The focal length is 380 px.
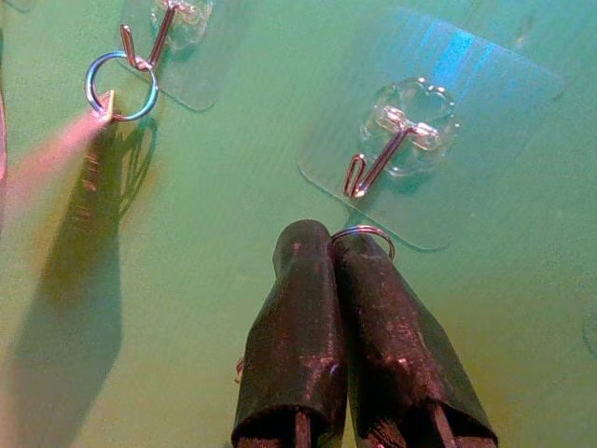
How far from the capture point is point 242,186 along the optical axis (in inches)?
5.72

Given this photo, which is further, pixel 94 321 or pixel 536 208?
pixel 94 321

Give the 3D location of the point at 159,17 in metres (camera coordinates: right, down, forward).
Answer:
(-0.056, -0.082, 0.152)

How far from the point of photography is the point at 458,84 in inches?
4.43

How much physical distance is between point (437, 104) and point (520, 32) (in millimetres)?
28

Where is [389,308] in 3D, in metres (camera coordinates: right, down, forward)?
(0.016, 0.015, 0.065)

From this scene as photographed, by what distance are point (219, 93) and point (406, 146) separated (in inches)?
2.92

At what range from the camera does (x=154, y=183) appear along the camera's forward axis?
16.3cm

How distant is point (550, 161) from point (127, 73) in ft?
0.533

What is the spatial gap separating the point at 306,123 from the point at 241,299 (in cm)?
7.3

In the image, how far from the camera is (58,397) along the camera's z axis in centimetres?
19.8

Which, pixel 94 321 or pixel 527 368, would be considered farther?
pixel 94 321

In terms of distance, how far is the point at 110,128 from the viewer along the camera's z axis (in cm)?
16.9

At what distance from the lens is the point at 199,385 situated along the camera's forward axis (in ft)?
0.530

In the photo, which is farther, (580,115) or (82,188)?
(82,188)

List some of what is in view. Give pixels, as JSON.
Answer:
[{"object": "thin metal key ring", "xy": [366, 234]}, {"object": "clear adhesive hook", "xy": [387, 150]}]

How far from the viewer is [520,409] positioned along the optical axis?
0.112 m

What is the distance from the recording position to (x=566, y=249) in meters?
0.106
